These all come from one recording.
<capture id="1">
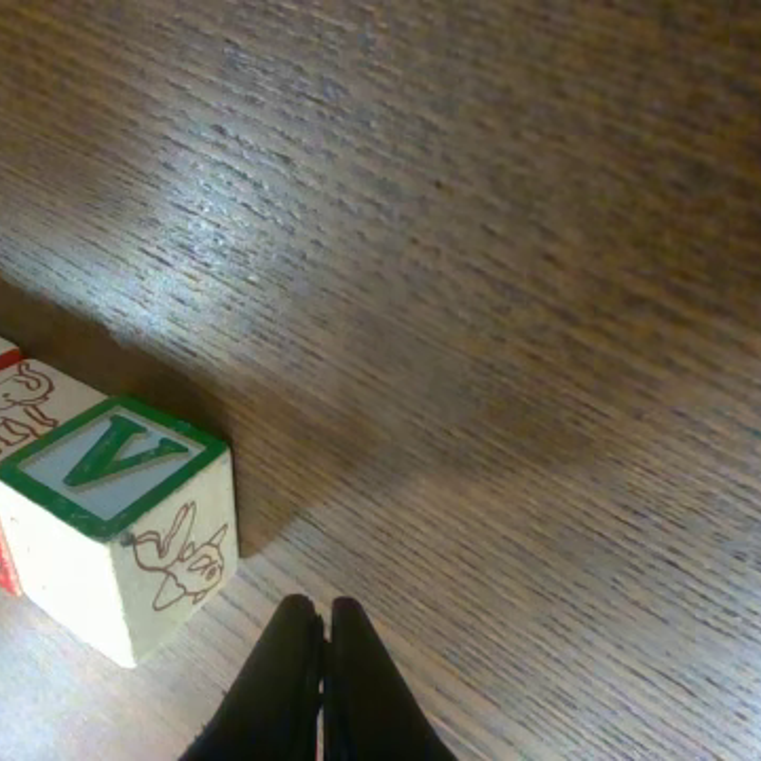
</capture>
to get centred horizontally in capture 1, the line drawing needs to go right.
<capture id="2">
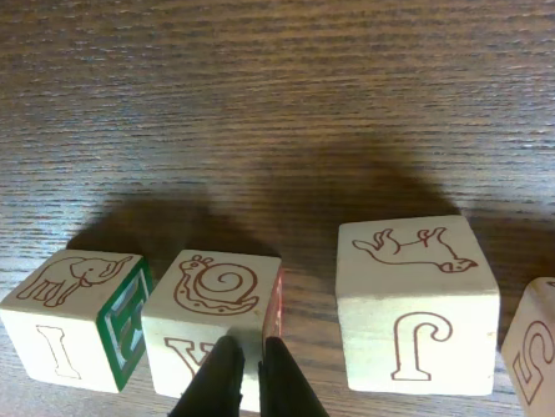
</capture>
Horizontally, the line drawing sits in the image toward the right.
